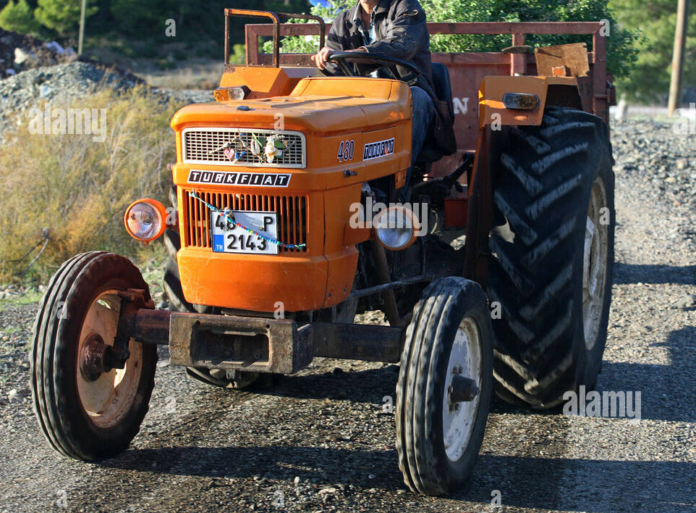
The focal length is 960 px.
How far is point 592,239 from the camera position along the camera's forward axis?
5948 millimetres

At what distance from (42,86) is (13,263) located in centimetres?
736

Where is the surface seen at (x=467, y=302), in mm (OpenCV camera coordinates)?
(506, 195, 4069)

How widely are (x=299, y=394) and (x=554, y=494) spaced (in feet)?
6.07

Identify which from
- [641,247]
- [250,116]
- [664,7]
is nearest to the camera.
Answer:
[250,116]

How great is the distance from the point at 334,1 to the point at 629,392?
4924 mm

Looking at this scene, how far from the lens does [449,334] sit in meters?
3.92

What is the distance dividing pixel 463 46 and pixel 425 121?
272 centimetres

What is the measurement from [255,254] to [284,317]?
0.31 metres

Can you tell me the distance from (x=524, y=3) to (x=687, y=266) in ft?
9.08

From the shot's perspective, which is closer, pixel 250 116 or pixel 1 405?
pixel 250 116

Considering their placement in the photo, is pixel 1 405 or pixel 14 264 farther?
pixel 14 264

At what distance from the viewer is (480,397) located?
4357 mm

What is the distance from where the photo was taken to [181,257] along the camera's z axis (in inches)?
169

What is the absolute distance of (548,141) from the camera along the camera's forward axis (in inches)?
201

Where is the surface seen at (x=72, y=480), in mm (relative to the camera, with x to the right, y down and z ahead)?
(-1235, 1002, 4383)

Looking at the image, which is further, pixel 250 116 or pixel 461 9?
pixel 461 9

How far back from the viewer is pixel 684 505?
13.4 feet

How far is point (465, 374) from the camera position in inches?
169

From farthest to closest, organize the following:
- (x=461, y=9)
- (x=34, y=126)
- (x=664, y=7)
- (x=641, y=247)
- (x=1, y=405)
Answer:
(x=664, y=7), (x=34, y=126), (x=641, y=247), (x=461, y=9), (x=1, y=405)

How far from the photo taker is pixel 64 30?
40635 mm

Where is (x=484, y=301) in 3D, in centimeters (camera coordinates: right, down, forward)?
(61, 20, 430)

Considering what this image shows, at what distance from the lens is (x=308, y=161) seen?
4016mm
